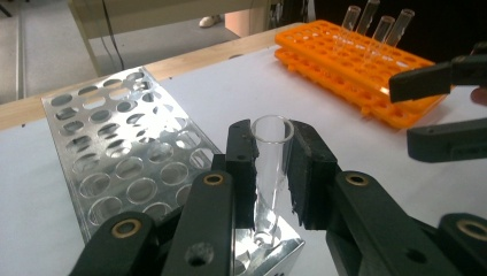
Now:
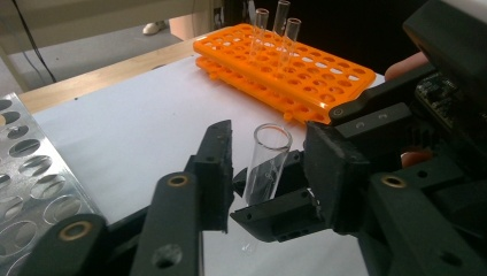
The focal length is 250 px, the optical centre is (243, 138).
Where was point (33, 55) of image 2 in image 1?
[109, 40]
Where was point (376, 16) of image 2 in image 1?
[451, 19]
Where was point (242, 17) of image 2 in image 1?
[300, 15]
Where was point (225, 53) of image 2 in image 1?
[307, 46]
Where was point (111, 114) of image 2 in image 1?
[201, 93]
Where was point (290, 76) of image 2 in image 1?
[371, 72]
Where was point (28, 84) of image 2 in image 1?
[100, 66]
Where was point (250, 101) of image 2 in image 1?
[326, 94]
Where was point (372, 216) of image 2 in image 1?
on the gripper
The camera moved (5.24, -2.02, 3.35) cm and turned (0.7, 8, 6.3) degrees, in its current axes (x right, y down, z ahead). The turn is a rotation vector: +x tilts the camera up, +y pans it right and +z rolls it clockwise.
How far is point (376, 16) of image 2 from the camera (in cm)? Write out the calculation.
Match in image 1: (451, 19)
Lens distortion: small
Without the rotation = (451, 19) rotated by (-0.7, -8, -6.3) degrees = (385, 15)
Parallax in x = 385 - 376 = 9 px, too small to triangulate
Depth ≈ 89.9 cm
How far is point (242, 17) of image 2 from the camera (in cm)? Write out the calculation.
Match in image 1: (300, 15)
Lens distortion: small
Without the rotation = (300, 15) rotated by (-0.7, -8, -6.3) degrees = (251, 17)
Parallax in x = 251 - 242 = 9 px, too small to triangulate
Depth ≈ 145.5 cm
